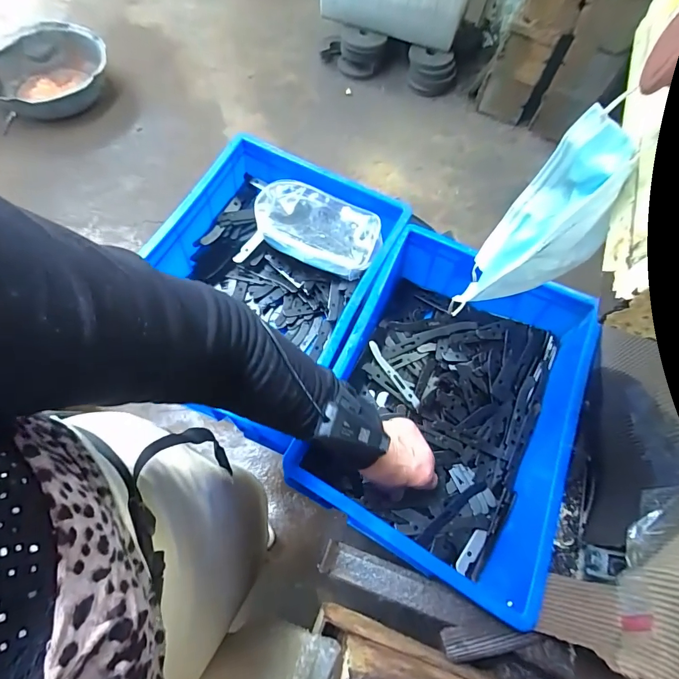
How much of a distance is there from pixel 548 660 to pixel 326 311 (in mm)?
514

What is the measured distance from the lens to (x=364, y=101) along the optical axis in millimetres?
1844

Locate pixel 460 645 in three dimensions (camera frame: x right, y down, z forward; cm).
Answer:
(13.2, 33.5, 42.9)

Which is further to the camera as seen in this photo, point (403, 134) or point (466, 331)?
point (403, 134)

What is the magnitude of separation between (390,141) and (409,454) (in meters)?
1.675

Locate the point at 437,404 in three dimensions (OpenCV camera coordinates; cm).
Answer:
(13.7, 9.1, 54.8)

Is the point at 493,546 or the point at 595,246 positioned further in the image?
the point at 493,546

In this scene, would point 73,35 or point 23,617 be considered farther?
point 73,35

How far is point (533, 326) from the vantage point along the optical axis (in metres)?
0.616

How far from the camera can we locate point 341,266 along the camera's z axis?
0.617m

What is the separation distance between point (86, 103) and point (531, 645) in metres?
2.261

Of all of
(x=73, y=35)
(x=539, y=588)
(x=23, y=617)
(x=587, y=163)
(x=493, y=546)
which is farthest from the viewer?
(x=73, y=35)

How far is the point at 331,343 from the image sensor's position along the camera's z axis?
1.627 ft

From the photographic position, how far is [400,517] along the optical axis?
1.670 ft

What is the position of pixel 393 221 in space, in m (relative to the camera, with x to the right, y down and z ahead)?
(0.086, -0.190, 0.628)

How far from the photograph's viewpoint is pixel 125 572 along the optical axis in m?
0.185

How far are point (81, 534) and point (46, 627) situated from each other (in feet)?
0.115

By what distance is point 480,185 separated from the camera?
5.156 feet

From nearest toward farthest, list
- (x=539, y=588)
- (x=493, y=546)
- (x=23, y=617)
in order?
(x=23, y=617) < (x=539, y=588) < (x=493, y=546)

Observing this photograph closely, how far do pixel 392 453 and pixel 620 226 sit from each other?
296 millimetres

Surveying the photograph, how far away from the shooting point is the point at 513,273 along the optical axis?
29.9cm

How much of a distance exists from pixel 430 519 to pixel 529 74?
73.18 inches

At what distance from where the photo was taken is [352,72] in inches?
77.42
